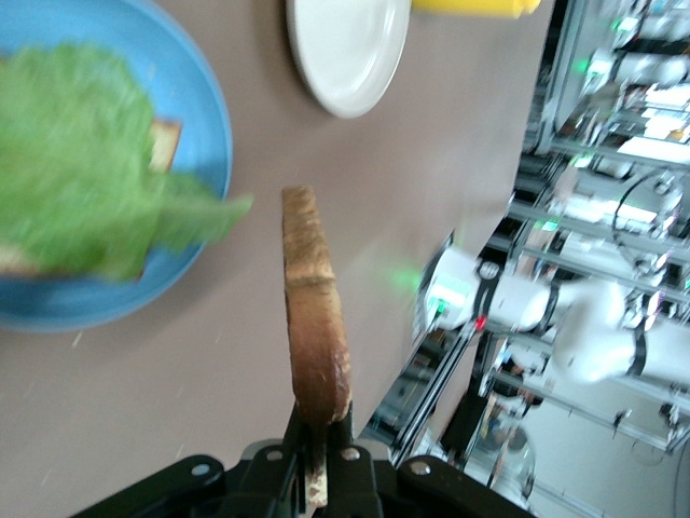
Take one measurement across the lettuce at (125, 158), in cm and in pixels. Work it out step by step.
Real span ≈ 13.2 cm
Edge pixels: (125, 63), (125, 278)
Apparent span = 278 - 63 = 215 px
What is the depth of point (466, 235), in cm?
115.6
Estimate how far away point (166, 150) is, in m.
0.282
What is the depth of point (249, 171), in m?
0.386
